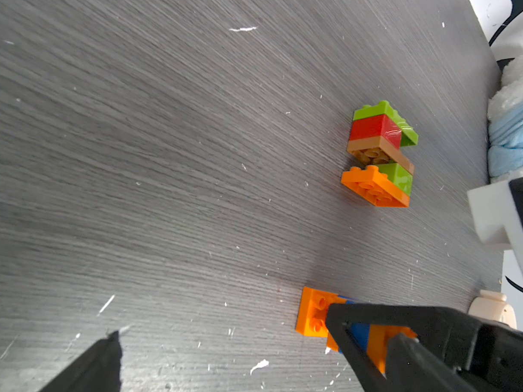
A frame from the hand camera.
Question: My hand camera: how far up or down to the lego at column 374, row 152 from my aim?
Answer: Approximately 0.005 m up.

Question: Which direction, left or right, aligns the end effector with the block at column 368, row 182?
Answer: Right.

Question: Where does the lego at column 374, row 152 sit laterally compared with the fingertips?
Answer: For the lego at column 374, row 152: 0.110 m to the right.

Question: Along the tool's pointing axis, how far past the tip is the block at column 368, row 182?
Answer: The block at column 368, row 182 is 0.159 m ahead.

